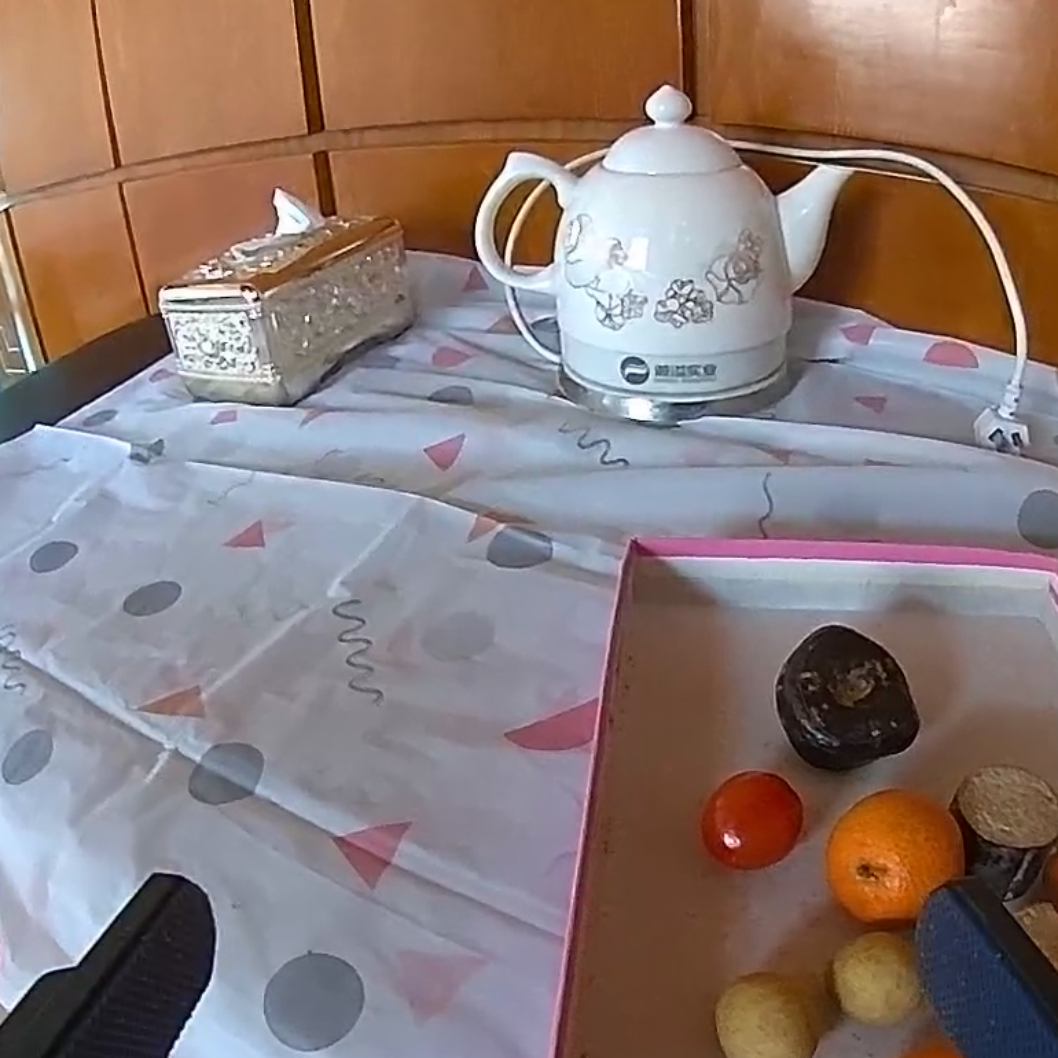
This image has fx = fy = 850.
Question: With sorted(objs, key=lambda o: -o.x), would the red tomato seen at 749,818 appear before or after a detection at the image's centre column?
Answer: before

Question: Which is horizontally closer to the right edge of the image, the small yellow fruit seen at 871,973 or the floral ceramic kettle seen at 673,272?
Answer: the small yellow fruit

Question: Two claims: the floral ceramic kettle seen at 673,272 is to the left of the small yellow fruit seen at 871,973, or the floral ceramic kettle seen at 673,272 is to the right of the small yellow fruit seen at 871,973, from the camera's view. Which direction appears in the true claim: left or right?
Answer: left

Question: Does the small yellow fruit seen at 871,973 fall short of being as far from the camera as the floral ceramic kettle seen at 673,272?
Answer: yes

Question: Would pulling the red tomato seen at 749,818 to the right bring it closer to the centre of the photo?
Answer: no

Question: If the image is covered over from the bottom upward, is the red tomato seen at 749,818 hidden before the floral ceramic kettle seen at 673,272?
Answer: yes

